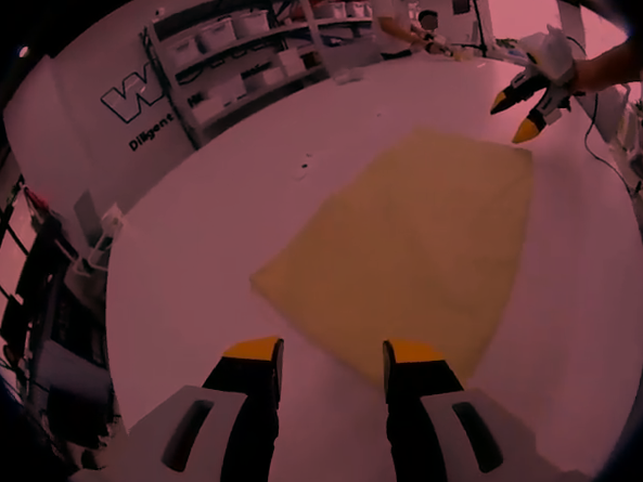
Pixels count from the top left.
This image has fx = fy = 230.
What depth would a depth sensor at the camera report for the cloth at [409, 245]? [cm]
21cm
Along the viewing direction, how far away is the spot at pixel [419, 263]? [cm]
19cm
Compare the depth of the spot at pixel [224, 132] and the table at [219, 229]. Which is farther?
the spot at pixel [224, 132]
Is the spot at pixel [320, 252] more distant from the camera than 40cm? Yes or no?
no
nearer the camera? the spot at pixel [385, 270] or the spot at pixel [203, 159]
the spot at pixel [385, 270]
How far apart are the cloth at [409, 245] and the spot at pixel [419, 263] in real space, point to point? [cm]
2cm
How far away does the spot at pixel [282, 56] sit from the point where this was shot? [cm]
173cm
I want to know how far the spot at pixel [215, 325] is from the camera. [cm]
22cm
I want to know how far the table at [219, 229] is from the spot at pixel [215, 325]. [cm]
16cm
